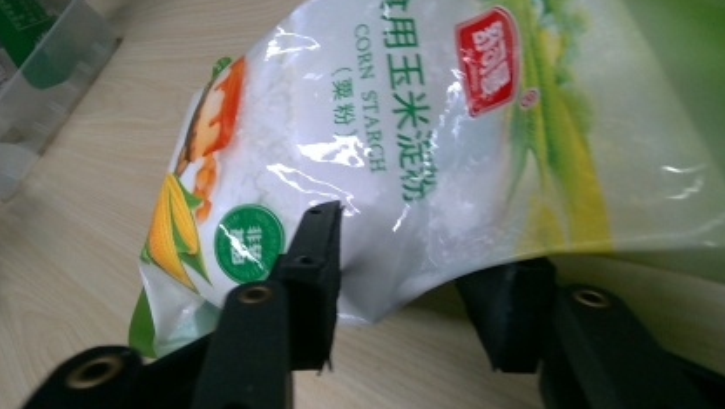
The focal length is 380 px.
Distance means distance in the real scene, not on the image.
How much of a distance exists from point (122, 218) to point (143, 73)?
161 mm

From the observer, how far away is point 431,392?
11.2 cm

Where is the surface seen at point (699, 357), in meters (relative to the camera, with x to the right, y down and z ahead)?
(0.079, 0.036, 0.089)

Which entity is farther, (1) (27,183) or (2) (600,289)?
(1) (27,183)

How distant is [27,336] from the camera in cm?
24.0

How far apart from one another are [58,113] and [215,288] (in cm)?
38.5

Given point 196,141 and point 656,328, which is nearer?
point 656,328

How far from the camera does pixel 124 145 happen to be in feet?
0.96

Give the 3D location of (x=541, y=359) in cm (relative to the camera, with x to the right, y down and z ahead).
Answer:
(3.6, 3.1, 7.6)

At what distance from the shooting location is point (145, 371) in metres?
0.06

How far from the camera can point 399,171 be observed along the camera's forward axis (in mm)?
91

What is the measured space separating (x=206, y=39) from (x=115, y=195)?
0.14m

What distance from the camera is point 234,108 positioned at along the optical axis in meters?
0.12

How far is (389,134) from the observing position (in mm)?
92

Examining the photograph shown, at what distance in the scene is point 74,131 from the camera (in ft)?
1.19

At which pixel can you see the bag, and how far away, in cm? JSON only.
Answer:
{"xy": [412, 152], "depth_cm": 9.1}

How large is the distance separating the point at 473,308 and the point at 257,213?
2.36 inches

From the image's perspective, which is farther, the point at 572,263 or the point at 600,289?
the point at 572,263
